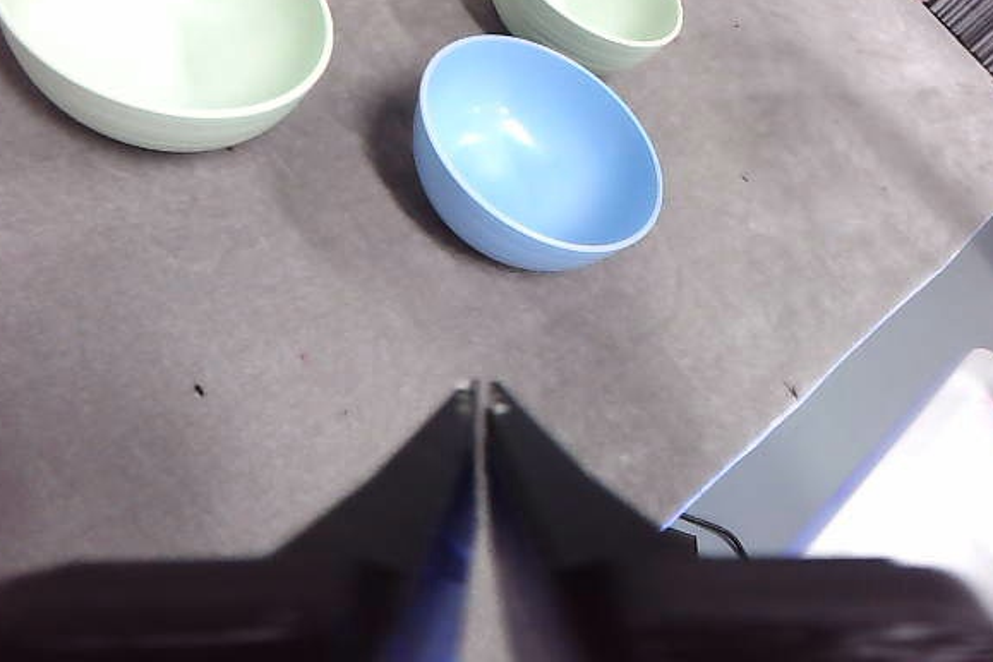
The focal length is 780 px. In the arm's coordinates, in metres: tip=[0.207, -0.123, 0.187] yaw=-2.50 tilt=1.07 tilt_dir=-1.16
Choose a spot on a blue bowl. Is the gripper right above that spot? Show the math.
Blue bowl: at (534, 160)
Going straight down, the gripper lands at: (274, 639)
Offset right in the image ≈ 0.105 m
Offset up in the image ≈ 0.255 m
Image right, in the arm's axes = (cos(yaw), sin(yaw)) = (cos(-2.50), sin(-2.50)) = (-0.801, -0.598)
Image up, in the arm's axes = (-sin(yaw), cos(yaw)) = (0.598, -0.801)
Move = offset right × image right + offset up × image up = 0.105 × (-0.801, -0.598) + 0.255 × (0.598, -0.801) = (0.068, -0.267) m
Target = tip + move = (0.207, -0.123) + (0.068, -0.267) = (0.275, -0.390) m
Length of the move = √(0.068² + (-0.267)²) = 0.276 m
Lined up (within 0.02 m)? 0.276 ≥ 0.02, so no
